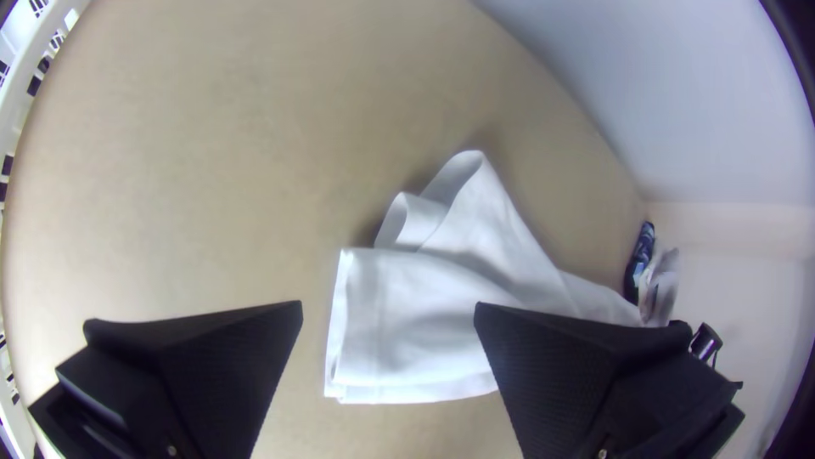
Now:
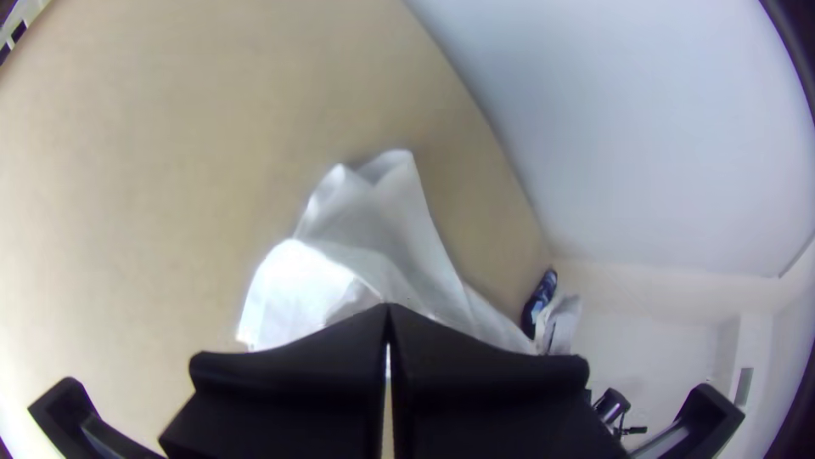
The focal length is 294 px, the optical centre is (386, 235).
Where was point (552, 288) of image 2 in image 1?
[651, 243]
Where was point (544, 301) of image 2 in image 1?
[645, 261]
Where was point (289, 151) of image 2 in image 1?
[339, 191]
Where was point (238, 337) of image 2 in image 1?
[326, 393]
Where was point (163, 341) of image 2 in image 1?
hidden
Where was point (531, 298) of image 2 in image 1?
[632, 259]
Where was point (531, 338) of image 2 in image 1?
[635, 303]
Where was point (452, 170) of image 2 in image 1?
[532, 148]
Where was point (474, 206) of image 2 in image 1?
[562, 180]
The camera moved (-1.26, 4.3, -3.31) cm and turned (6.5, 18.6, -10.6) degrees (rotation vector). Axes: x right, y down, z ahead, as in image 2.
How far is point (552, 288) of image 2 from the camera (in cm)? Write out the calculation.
Same point in image 1: (651, 243)
Lens distortion: too large to triangulate
Estimated depth ≈ 67.2 cm
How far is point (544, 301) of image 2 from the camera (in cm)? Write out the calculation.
Same point in image 1: (645, 261)
Lens distortion: too large to triangulate
Estimated depth ≈ 61.5 cm
